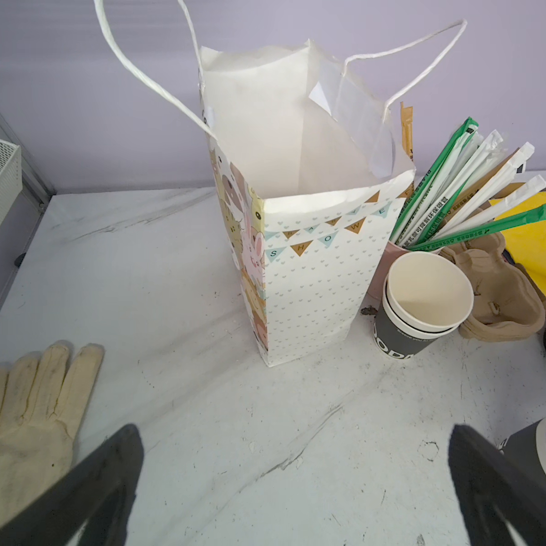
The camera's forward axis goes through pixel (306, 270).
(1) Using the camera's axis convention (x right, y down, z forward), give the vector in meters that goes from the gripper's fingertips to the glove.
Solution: [-0.310, 0.136, 0.237]
